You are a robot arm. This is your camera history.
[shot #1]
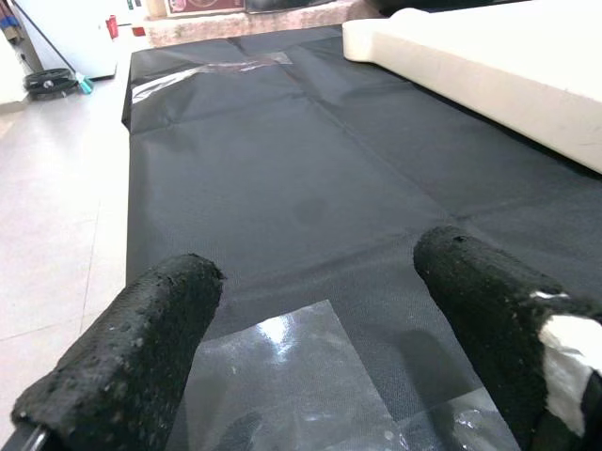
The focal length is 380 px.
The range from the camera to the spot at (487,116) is 0.269 m.
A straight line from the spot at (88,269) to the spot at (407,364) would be 1.330 m long.
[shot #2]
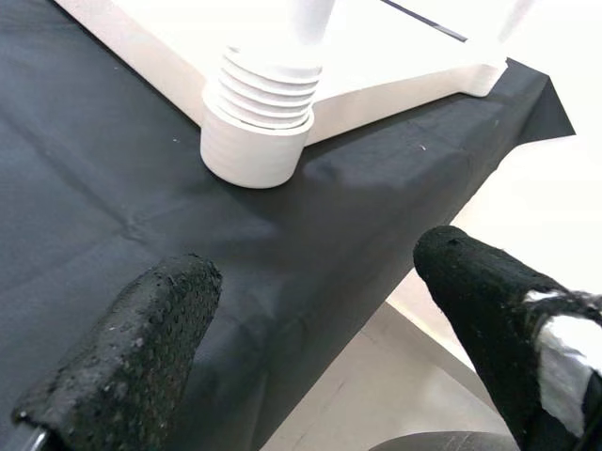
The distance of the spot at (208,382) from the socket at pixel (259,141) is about 0.108 m.
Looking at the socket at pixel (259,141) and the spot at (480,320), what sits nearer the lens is the spot at (480,320).
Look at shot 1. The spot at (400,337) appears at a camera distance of 0.126 m.
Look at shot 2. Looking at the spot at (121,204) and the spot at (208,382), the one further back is the spot at (121,204).
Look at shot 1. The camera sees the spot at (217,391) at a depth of 0.114 m.
